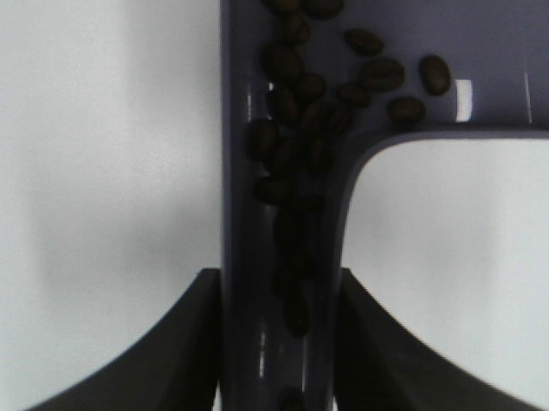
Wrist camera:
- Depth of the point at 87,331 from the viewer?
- 6.4 in
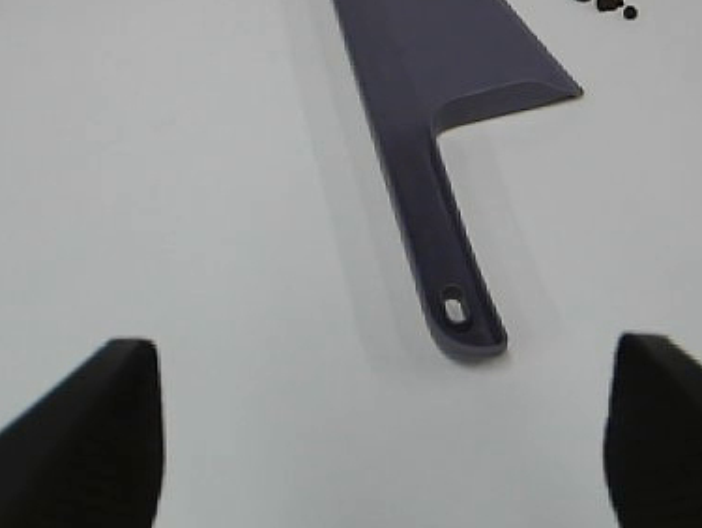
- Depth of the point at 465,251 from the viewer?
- 17.3 in
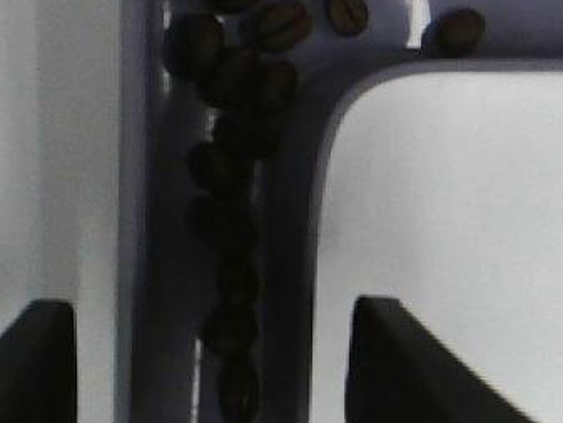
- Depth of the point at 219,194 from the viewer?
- 5.5 in
